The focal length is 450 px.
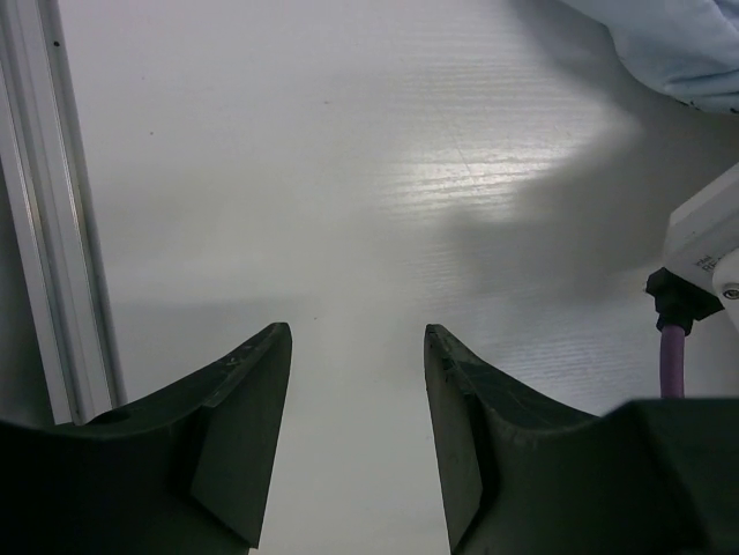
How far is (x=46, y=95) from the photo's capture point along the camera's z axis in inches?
8.96

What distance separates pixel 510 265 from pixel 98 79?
24.1cm

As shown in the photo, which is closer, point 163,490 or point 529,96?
point 163,490

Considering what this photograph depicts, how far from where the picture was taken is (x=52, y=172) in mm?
233

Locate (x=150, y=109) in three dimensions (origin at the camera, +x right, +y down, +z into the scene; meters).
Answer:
(-0.113, -0.090, 0.229)

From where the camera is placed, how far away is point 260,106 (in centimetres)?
23.7

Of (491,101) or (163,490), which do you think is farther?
(491,101)

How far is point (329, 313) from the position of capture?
0.838ft

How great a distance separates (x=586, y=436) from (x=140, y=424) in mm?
64

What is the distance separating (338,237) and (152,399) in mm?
173

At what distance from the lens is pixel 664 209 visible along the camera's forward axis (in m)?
0.275

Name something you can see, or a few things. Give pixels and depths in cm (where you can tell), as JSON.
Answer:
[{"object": "purple cable", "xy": [673, 361]}, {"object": "metal rail", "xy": [52, 208], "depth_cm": 23.6}, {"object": "white housing", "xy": [707, 231], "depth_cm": 14.4}]

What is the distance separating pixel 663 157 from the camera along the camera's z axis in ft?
0.885

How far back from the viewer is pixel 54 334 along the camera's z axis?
9.62 inches

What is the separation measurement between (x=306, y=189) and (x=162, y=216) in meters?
0.077

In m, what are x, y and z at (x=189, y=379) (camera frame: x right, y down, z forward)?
(-0.039, 0.021, 0.097)

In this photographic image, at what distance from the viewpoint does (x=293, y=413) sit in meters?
0.260

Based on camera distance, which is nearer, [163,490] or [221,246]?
[163,490]
